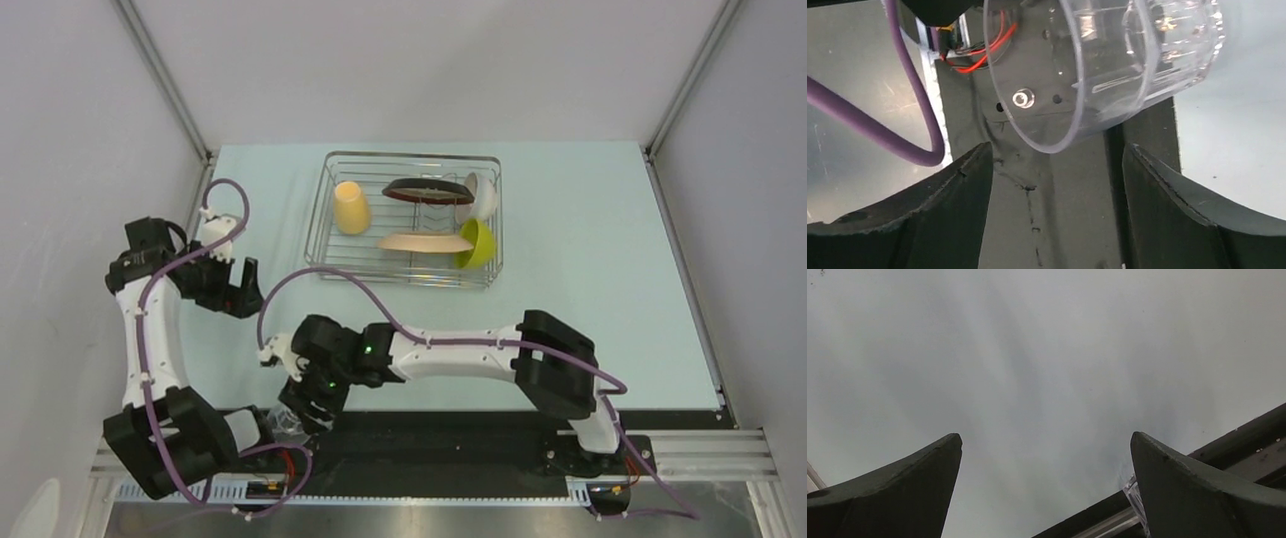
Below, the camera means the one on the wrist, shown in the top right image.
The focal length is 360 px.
Compute the lateral displacement of the black rail at [1065, 253] from the center of the fingertips.
right 0.5 cm
What is the depth value of the black rail at [1065, 253]?
24.6 cm
